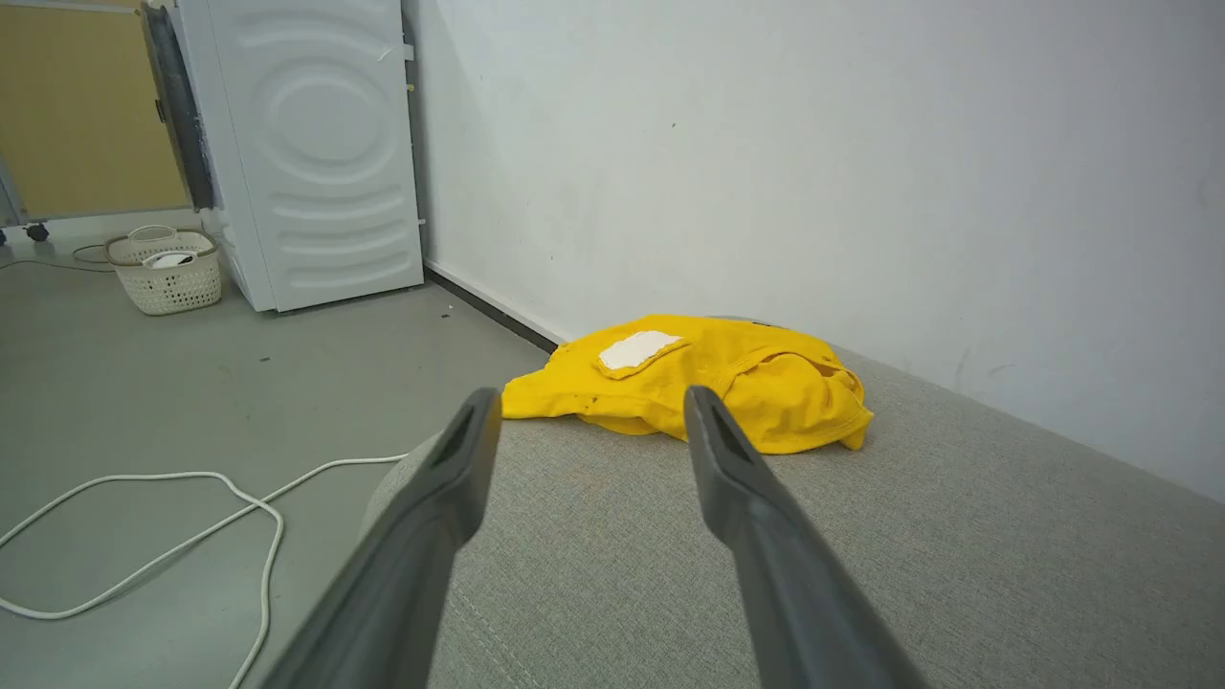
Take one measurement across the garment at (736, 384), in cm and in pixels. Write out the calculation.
Physical size ≈ 27.2 cm
Edges: (549, 359), (863, 401)
Size in pixels = sqrt((863 - 549)^2 + (401 - 359)^2) = 317 px
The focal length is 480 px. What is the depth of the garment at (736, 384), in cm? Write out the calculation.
Depth = focal length * physical size / size in pixels = 480 * 27.2 / 317 = 41.2 cm
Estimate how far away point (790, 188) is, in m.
0.681
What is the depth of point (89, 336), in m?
1.164
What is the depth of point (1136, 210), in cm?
43.9
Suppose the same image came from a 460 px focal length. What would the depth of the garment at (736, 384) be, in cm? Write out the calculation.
Depth = focal length * physical size / size in pixels = 460 * 27.2 / 317 = 39.5 cm
